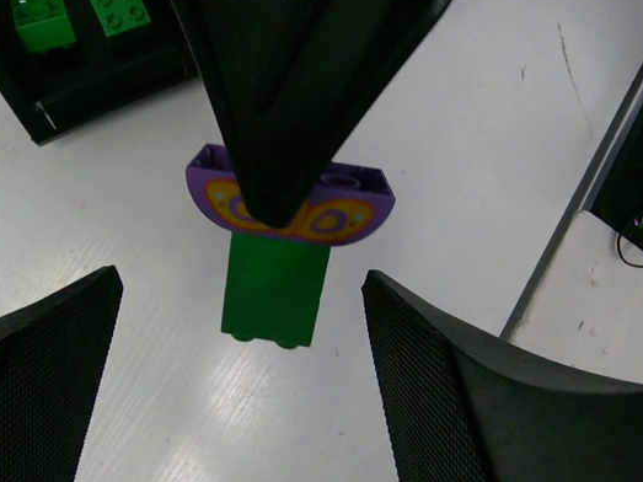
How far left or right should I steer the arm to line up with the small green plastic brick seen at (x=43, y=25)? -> That's 13 centimeters to the left.
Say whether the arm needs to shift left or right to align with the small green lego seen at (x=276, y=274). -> The small green lego seen at (x=276, y=274)? right.
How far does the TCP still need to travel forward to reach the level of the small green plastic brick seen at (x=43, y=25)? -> 20 centimeters more.
